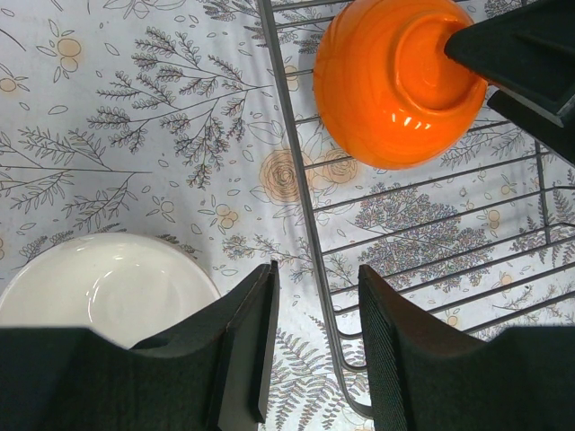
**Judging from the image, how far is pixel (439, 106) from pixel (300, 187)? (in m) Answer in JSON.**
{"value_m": 0.107}

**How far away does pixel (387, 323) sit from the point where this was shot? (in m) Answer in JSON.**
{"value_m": 0.084}

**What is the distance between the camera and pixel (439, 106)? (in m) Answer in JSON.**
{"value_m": 0.212}

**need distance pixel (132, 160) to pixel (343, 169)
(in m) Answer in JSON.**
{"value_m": 0.146}

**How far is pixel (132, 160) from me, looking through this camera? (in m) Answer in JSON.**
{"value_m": 0.264}

